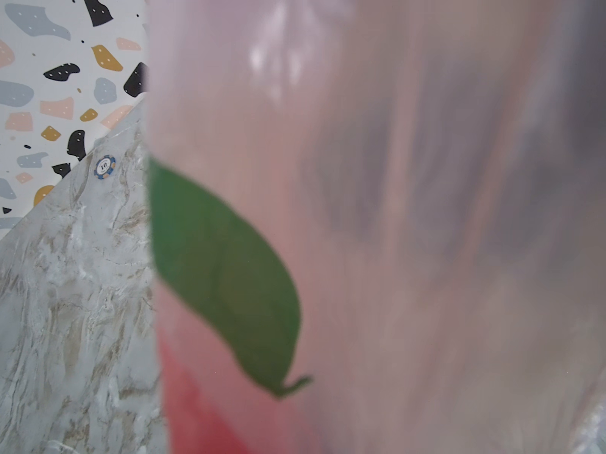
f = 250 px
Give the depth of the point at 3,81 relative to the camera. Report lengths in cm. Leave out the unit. 35.4
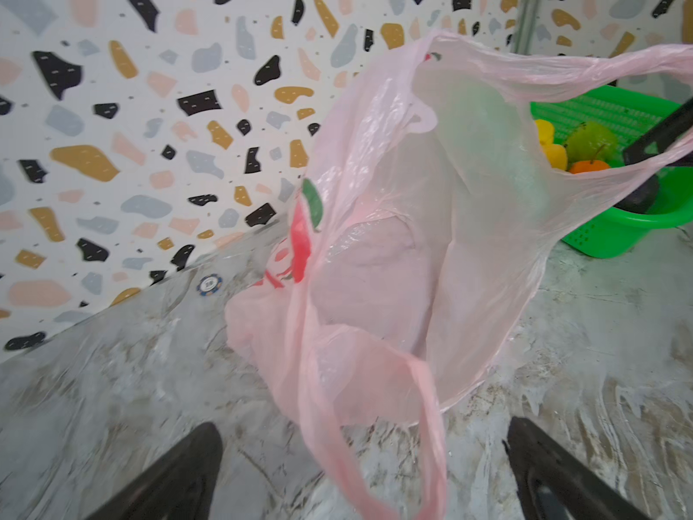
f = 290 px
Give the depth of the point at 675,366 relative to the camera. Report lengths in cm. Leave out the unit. 27.8
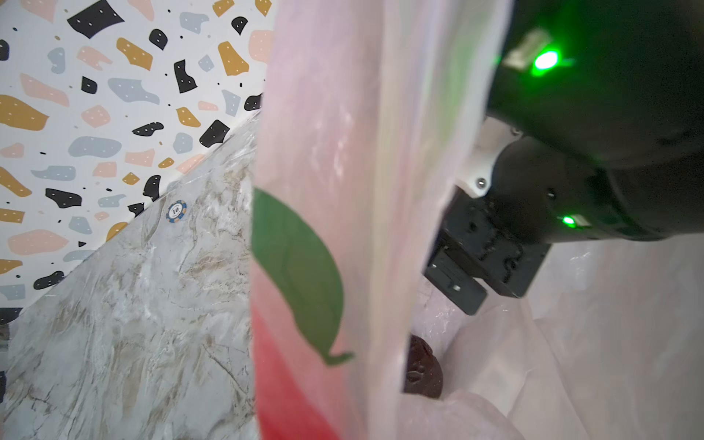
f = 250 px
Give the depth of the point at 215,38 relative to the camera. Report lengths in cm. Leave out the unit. 39.3
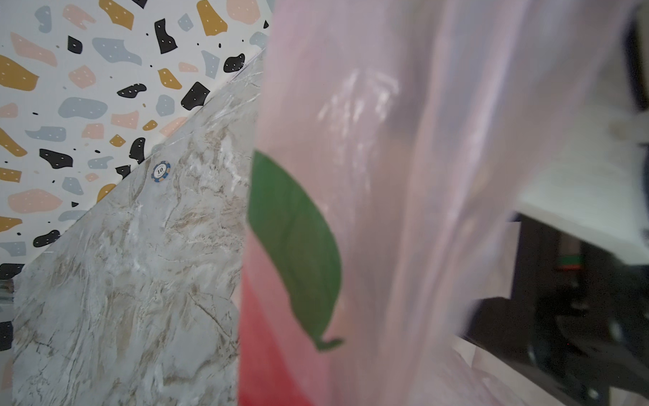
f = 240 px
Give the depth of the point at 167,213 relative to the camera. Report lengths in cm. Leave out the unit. 38.5
